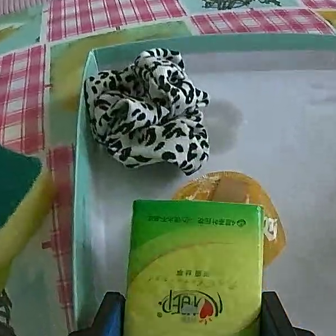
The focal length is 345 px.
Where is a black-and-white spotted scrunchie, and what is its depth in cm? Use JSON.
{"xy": [147, 122], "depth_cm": 15.3}
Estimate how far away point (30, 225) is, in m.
0.153
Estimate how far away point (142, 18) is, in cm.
25.9
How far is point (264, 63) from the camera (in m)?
0.210
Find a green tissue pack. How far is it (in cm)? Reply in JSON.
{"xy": [192, 290], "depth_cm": 10.9}
